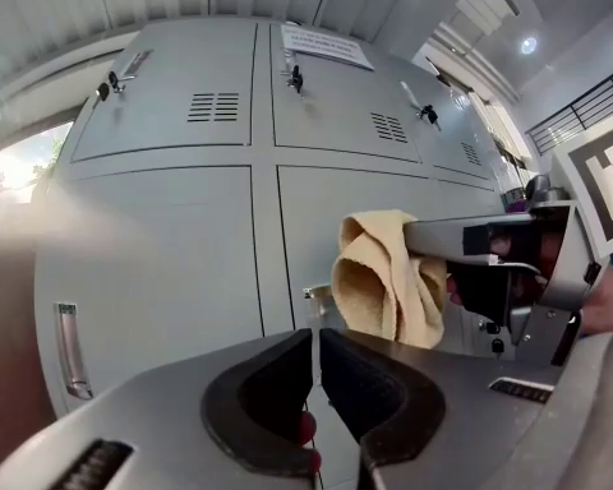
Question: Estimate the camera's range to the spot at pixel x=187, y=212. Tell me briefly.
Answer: The camera is separated from the spot at pixel x=187, y=212 by 17.9 cm.

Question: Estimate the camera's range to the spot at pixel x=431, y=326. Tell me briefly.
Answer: The camera is separated from the spot at pixel x=431, y=326 by 14.8 cm.

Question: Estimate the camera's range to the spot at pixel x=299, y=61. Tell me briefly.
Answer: The camera is separated from the spot at pixel x=299, y=61 by 27.7 cm.

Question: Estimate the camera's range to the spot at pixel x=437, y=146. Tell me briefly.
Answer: The camera is separated from the spot at pixel x=437, y=146 by 32.5 cm.

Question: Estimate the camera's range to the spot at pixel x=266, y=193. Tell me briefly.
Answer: The camera is separated from the spot at pixel x=266, y=193 by 20.6 cm.

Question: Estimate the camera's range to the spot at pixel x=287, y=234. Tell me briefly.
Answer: The camera is separated from the spot at pixel x=287, y=234 by 20.2 cm.

